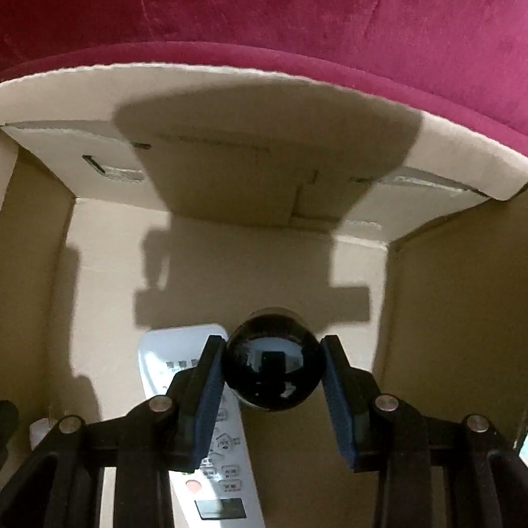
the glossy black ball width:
3.6 cm
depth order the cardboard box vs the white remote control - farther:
the cardboard box
